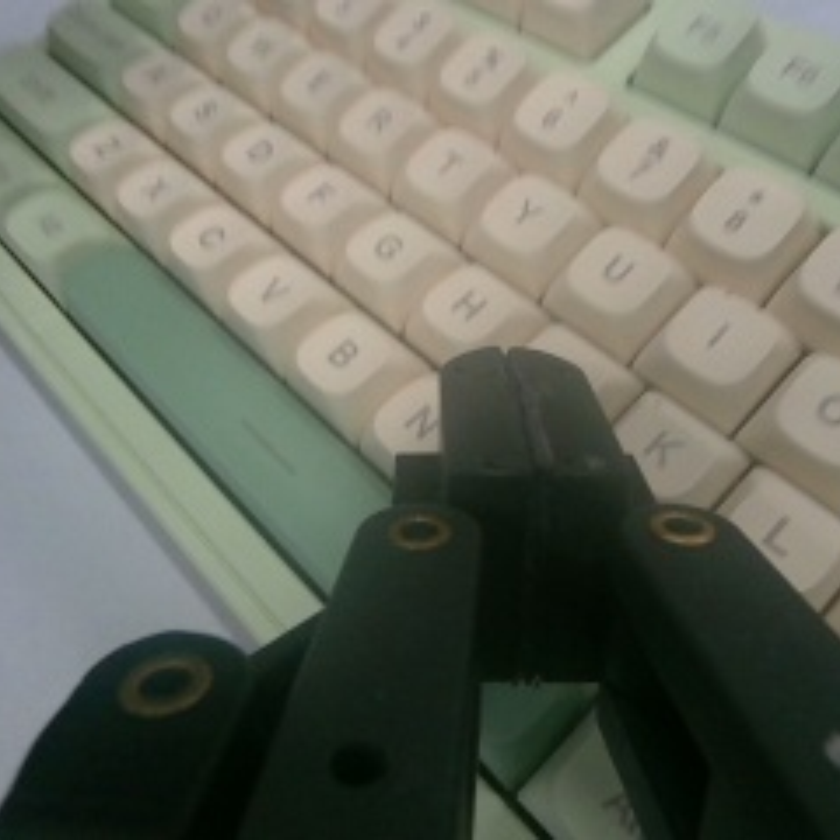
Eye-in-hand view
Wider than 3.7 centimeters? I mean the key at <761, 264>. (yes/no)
No
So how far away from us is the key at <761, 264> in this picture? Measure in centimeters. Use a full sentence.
The key at <761, 264> lies at roughly 11.1 centimeters from the camera.
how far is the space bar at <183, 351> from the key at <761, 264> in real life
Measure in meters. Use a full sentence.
The real-world distance between the key at <761, 264> and the space bar at <183, 351> is approximately 0.092 meters.
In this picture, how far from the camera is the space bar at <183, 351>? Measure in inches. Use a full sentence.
In camera coordinates, the space bar at <183, 351> has a depth of 5.0 inches.
